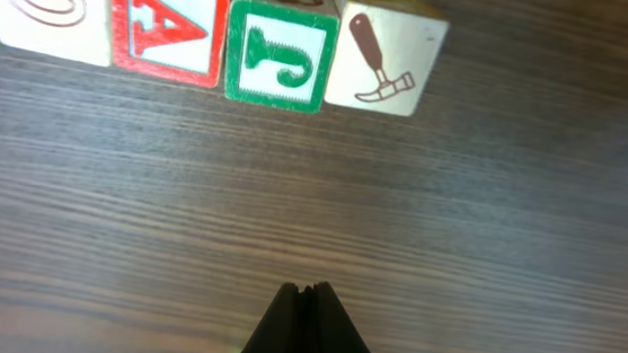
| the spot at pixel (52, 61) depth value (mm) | 132 |
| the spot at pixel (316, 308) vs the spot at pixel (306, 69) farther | spot at pixel (306, 69) |
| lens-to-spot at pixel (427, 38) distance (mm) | 101 |
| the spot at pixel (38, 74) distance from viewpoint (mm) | 135 |
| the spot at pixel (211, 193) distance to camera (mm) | 174 |
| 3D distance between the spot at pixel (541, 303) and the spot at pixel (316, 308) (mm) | 227 |
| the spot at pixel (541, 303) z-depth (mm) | 241 |
